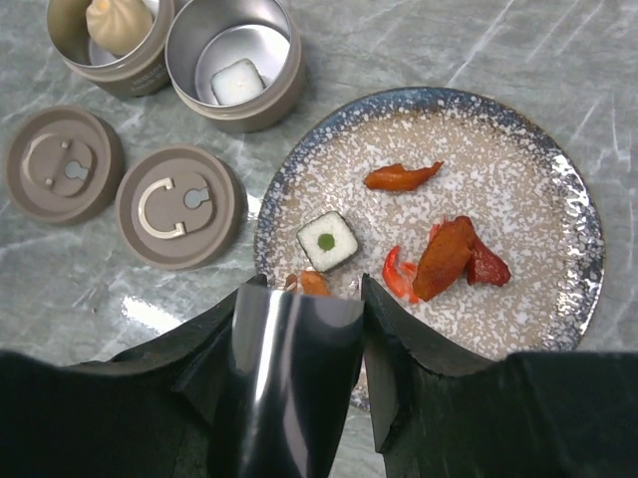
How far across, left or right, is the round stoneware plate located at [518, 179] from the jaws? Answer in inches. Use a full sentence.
The lateral shift required before the jaws line up with the round stoneware plate located at [518, 179] is 6.4 in right.
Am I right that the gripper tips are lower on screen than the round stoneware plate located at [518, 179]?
Yes.
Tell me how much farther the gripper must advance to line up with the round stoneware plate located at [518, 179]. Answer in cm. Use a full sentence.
The approach-axis offset between the TCP and the round stoneware plate located at [518, 179] is 16.3 cm.
